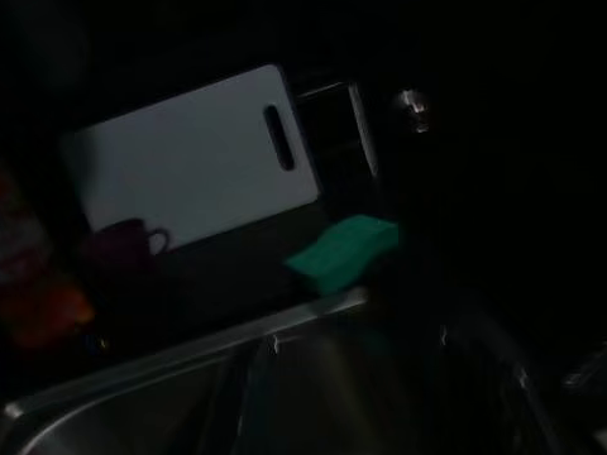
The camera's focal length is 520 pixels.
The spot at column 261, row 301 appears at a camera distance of 49.4 centimeters.
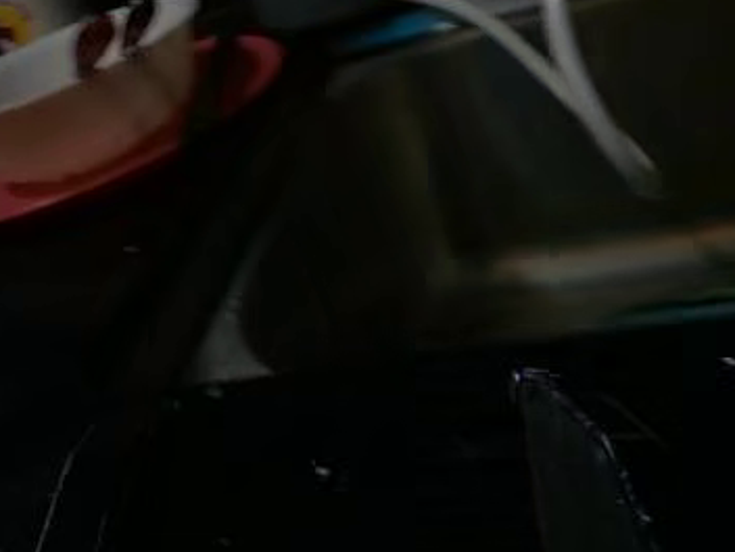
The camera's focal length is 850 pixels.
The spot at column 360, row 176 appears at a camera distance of 51.6 centimeters.
